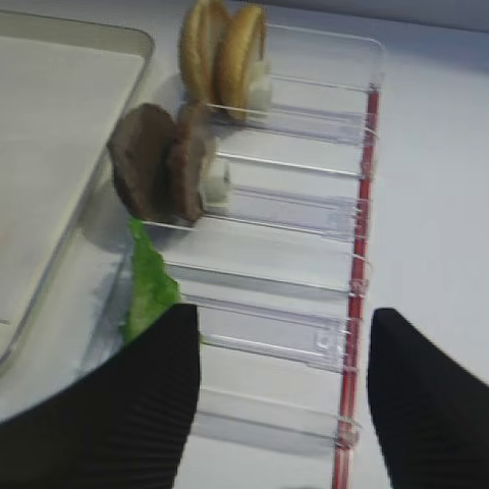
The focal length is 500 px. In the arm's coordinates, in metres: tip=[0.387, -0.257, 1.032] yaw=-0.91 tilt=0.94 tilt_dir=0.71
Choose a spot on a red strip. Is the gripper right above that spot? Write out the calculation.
Red strip: at (355, 310)
Where the gripper would land: (311, 463)
Gap right in the picture ~ 0.035 m
Gap up in the picture ~ 0.104 m
Picture right, in the arm's axes = (cos(yaw), sin(yaw)) = (cos(-0.91), sin(-0.91)) = (0.614, -0.790)
Picture up, in the arm's axes = (-sin(yaw), cos(yaw)) = (0.790, 0.614)
Move = gap right * picture right + gap up * picture up = 0.035 * (0.614, -0.790) + 0.104 * (0.790, 0.614) = (0.104, 0.036) m
New position = tip + move = (0.387, -0.257) + (0.104, 0.036) = (0.491, -0.221) m
Length of the move = sqrt(0.104**2 + 0.036**2) = 0.110 m
Lined up (within 0.02 m)? 0.110 >= 0.02, so no
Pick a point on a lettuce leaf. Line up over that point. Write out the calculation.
Lettuce leaf: at (156, 290)
Where the gripper would land: (311, 463)
Gap right in the picture ~ -0.085 m
Gap up in the picture ~ 0.079 m
Picture right, in the arm's axes = (cos(yaw), sin(yaw)) = (cos(-0.91), sin(-0.91)) = (0.614, -0.790)
Picture up, in the arm's axes = (-sin(yaw), cos(yaw)) = (0.790, 0.614)
Move = gap right * picture right + gap up * picture up = -0.085 * (0.614, -0.790) + 0.079 * (0.790, 0.614) = (0.010, 0.116) m
New position = tip + move = (0.387, -0.257) + (0.010, 0.116) = (0.397, -0.141) m
Length of the move = sqrt(0.010**2 + 0.116**2) = 0.116 m
Lined up already (within 0.02 m)? 0.116 >= 0.02, so no
